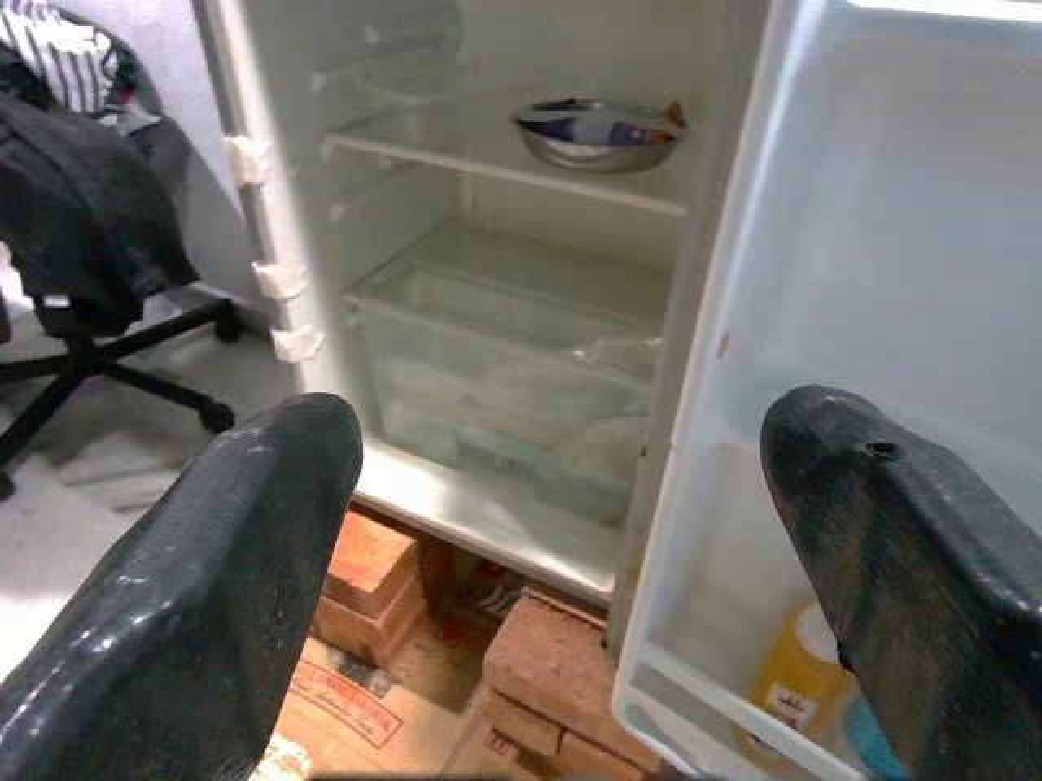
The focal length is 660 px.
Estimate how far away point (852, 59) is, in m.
0.240
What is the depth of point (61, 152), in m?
0.892
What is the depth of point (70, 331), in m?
0.905
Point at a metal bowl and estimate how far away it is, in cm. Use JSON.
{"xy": [595, 134], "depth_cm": 57.0}
